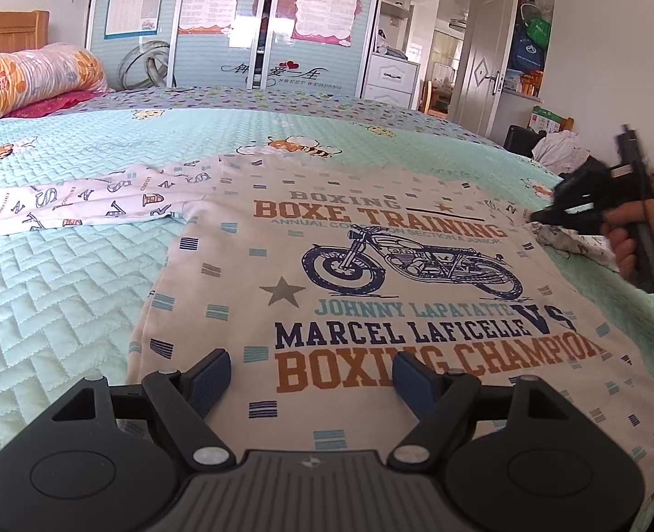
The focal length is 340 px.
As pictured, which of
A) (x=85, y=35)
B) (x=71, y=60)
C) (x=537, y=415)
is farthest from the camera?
(x=85, y=35)

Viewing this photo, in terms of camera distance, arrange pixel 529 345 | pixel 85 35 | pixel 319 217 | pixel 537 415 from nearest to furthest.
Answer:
1. pixel 537 415
2. pixel 529 345
3. pixel 319 217
4. pixel 85 35

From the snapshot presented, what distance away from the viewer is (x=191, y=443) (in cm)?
6.0

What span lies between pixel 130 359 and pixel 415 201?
325 millimetres

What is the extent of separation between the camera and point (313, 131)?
679 millimetres

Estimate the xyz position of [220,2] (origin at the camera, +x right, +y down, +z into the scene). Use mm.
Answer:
(-701, -1828, 1747)

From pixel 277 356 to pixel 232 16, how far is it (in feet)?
8.24

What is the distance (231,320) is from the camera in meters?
0.17

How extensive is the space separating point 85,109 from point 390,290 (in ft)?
3.67

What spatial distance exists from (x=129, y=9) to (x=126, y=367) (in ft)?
8.82

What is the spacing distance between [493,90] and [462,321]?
2.87 meters

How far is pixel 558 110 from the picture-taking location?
6.216 feet

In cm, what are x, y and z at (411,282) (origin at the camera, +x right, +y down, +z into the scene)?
(5.9, 1.1, 23.2)

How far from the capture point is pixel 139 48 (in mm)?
1776

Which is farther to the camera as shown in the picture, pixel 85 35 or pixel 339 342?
pixel 85 35

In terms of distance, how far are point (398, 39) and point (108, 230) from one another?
3.11 m

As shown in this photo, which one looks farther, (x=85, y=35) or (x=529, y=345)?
(x=85, y=35)

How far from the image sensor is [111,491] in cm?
4.1

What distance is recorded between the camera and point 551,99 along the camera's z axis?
1.96 m

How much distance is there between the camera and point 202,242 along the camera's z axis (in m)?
0.22

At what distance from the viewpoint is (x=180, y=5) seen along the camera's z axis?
5.534 feet

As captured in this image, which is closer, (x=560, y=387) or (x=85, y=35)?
(x=560, y=387)

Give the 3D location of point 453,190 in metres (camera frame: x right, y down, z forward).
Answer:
(0.174, -0.104, 0.437)
